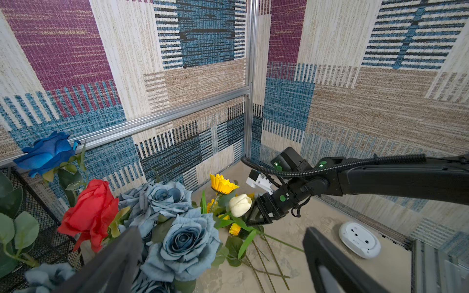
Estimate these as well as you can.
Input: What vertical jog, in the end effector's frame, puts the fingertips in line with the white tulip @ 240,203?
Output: down: 15.0 centimetres
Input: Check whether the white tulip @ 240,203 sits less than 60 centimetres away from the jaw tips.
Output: yes
